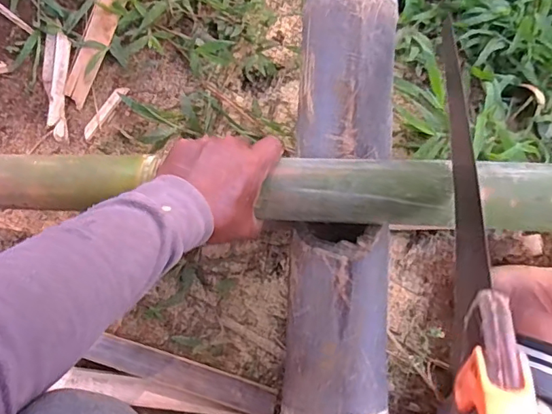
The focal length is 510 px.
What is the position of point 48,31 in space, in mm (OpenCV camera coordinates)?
(-312, -241, 653)

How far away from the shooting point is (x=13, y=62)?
2.108 ft

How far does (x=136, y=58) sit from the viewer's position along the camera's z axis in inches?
26.23

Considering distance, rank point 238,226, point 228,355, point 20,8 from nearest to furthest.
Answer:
point 238,226 < point 228,355 < point 20,8

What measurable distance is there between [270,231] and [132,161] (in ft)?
0.730

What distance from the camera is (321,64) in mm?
533

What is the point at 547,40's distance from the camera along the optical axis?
70.4 centimetres

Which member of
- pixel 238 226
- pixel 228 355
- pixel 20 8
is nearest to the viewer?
pixel 238 226

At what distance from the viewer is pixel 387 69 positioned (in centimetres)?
54.3

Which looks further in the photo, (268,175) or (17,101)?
(17,101)

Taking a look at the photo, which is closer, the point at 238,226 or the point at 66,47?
the point at 238,226

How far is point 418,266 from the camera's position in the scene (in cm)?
66.1

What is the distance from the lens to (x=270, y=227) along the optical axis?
652mm

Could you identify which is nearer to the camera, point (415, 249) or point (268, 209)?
point (268, 209)

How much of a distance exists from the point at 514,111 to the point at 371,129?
0.269m

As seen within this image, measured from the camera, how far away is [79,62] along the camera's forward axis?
2.137 feet

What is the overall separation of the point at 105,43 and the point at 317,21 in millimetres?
296

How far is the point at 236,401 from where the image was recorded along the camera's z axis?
561 millimetres

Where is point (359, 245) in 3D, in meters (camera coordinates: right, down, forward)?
(0.077, 0.037, 0.506)

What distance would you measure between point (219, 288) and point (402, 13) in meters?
0.445

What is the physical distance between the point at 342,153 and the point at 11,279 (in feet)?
1.106

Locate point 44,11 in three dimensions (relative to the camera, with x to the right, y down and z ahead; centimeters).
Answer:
(-32.1, -27.3, 66.1)

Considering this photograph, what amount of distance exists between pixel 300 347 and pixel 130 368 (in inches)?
7.84
